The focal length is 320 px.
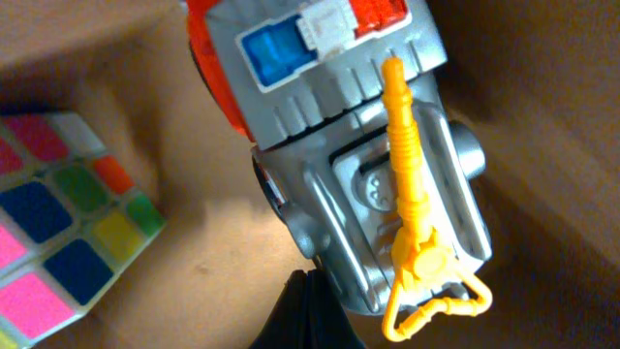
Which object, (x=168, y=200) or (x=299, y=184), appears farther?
(x=168, y=200)

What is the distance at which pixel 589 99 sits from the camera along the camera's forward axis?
0.067 metres

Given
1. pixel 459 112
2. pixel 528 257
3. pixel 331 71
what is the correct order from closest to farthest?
pixel 331 71 → pixel 459 112 → pixel 528 257

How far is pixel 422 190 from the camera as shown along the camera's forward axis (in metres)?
0.065

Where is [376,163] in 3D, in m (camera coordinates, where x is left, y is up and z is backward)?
(-0.015, 0.003, -0.072)

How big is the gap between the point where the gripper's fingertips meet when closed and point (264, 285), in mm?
60

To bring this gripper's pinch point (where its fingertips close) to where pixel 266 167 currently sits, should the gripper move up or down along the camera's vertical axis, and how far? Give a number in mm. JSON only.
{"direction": "up", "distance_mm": 36}

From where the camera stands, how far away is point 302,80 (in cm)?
6.8

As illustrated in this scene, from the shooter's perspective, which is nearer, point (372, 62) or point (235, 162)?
point (372, 62)

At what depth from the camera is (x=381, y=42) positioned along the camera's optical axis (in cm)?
6.8

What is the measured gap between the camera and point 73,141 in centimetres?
11.1

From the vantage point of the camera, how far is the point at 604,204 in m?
0.082

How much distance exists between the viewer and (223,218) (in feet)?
0.452

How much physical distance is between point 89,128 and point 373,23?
0.377ft

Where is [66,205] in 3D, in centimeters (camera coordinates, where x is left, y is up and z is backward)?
(7.3, -0.9, -9.3)

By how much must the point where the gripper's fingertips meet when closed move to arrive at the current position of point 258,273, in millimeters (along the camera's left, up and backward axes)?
(24, -12, -51)

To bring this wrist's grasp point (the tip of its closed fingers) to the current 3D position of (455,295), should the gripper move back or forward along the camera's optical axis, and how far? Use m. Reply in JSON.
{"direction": "back", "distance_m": 0.018}

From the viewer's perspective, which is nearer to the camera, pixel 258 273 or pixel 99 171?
pixel 99 171

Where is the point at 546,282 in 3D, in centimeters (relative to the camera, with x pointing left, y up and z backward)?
(-10.0, -4.6, -13.2)

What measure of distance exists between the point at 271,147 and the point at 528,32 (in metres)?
0.064

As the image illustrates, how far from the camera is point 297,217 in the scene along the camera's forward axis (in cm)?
7.8

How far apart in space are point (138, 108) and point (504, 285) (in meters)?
0.175

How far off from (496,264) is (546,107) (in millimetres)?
99

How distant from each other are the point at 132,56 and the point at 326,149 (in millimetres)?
92

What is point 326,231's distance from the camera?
77 mm

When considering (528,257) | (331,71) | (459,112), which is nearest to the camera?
(331,71)
